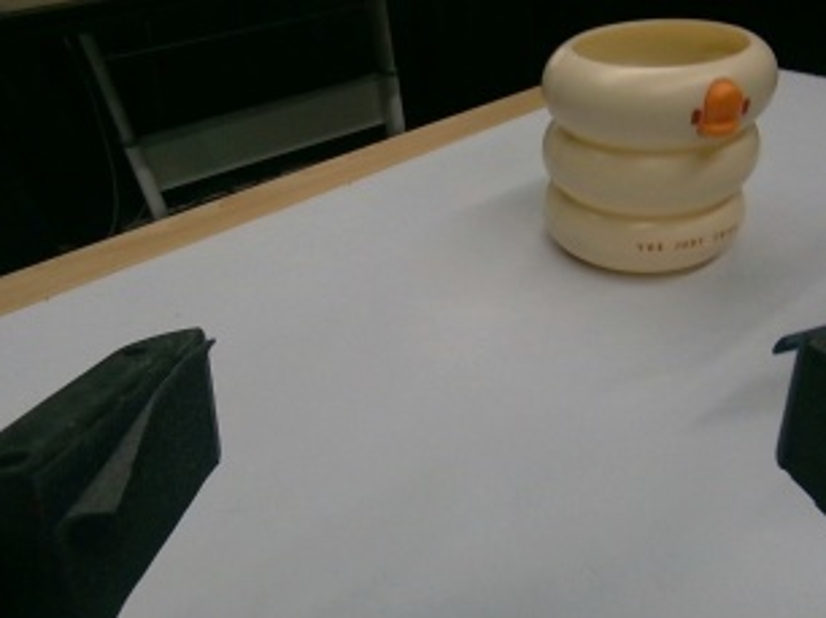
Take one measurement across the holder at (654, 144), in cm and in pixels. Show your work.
Real size ≈ 9.5 cm
Opposite edges: (543, 147), (757, 147)
Size in the image = 757 - 543 = 214 px
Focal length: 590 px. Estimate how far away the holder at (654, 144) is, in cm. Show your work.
Distance from the camera = focal length * real size / size in the image = 590 * 9.5 / 214 = 26.2 cm
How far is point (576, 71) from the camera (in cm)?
25.6
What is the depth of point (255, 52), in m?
1.54
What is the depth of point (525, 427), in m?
0.23
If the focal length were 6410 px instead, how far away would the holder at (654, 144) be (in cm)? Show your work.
Distance from the camera = focal length * real size / size in the image = 6410 * 9.5 / 214 = 284.6 cm
